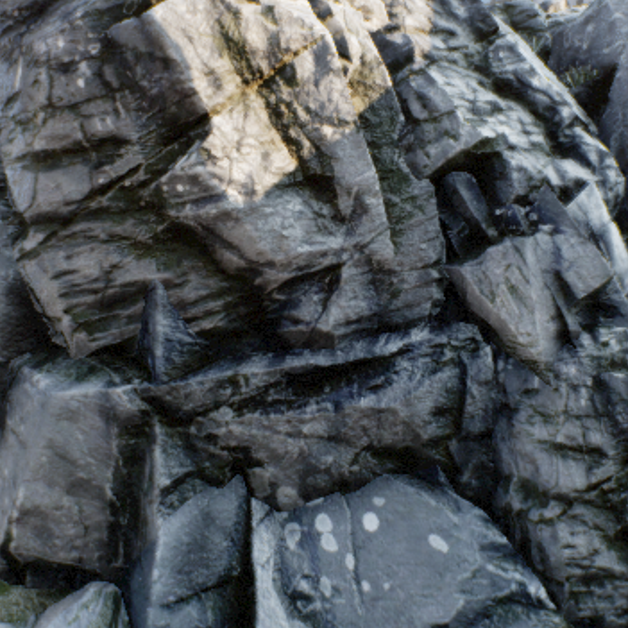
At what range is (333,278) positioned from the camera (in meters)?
6.50

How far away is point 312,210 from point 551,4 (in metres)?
7.32

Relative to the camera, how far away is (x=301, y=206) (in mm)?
6262

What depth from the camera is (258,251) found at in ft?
20.3

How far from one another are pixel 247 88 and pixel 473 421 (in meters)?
4.46

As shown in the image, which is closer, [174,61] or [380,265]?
[174,61]

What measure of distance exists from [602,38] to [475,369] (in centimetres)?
543

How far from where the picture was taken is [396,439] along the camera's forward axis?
653 centimetres

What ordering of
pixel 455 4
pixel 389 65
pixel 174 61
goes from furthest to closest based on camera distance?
pixel 455 4, pixel 389 65, pixel 174 61

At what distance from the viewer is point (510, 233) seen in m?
6.32

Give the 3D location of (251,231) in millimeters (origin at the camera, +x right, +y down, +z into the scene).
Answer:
(-660, -905, 6134)

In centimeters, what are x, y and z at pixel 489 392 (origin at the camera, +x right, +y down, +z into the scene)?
(200, 87, 650)

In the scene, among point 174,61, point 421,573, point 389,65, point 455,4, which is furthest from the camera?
point 455,4

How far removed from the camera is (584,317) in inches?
252

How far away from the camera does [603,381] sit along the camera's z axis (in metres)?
6.04

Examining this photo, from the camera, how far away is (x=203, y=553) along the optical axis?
21.5 ft

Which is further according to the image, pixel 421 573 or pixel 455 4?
pixel 455 4

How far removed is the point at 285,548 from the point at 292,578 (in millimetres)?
317

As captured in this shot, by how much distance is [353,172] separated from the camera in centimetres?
624

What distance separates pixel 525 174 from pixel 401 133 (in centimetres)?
147

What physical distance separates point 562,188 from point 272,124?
11.2 ft

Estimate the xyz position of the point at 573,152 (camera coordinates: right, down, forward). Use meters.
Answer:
(3.27, -2.04, 6.90)

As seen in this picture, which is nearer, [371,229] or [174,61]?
[174,61]
